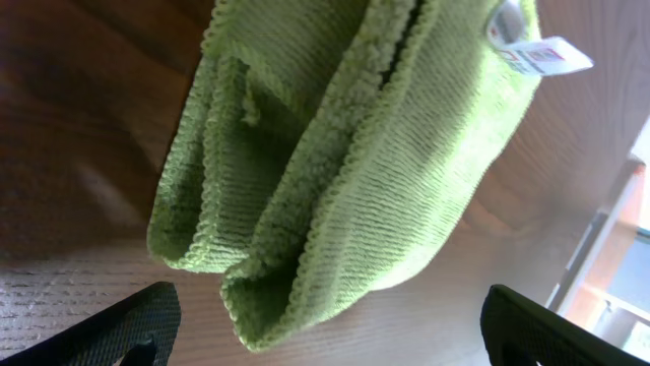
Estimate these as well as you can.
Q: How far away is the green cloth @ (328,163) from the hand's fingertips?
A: 4.1 cm
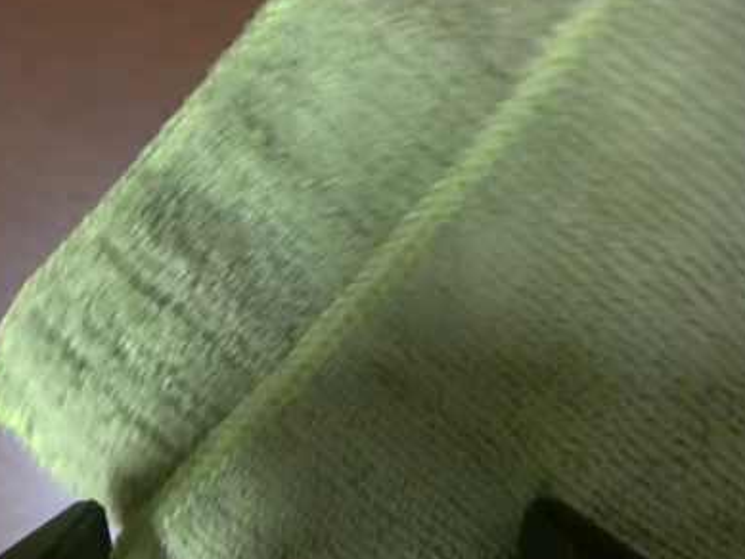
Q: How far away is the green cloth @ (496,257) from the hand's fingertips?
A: 5.3 cm
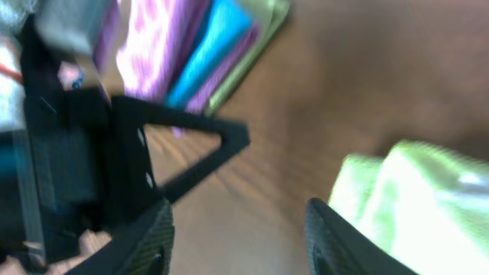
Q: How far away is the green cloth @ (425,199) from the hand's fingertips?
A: 10.9 cm
